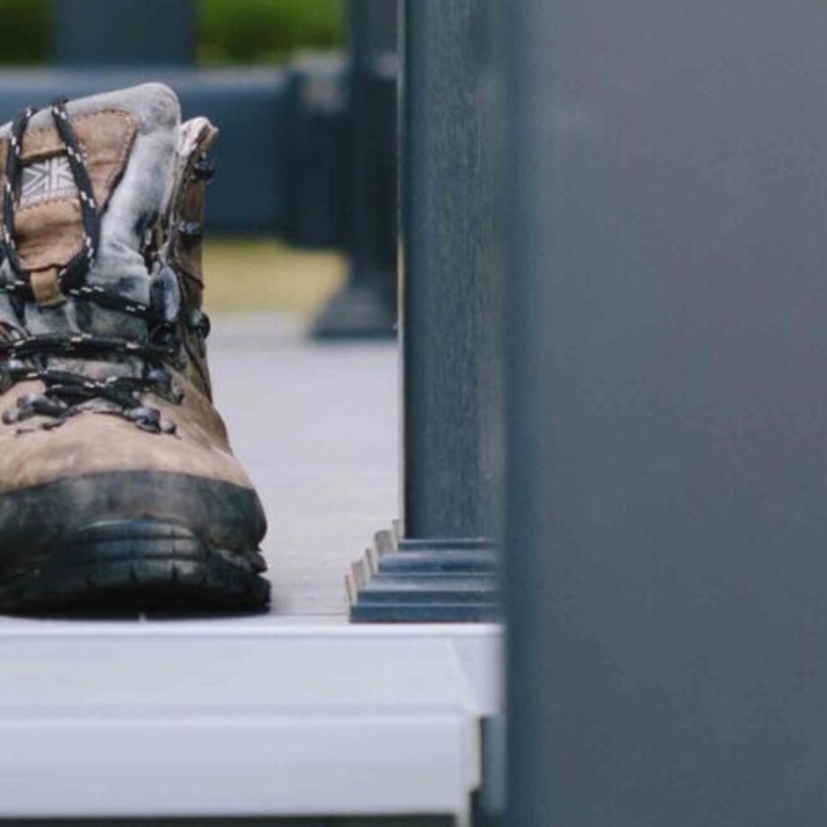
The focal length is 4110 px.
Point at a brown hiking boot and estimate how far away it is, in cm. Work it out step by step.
Pixel: (95, 363)
Endpoints: (56, 108), (129, 608)
Size in the image = sqrt((129 - 56)**2 + (608 - 108)**2) = 505 px
Real size ~ 19.0 cm
Depth = focal length * real size / size in the image = 4110 * 19.0 / 505 = 154.6 cm
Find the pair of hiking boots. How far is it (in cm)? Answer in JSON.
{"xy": [26, 363], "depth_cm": 154.3}
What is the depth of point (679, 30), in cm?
125.5
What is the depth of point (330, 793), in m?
1.318
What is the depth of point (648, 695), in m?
1.253
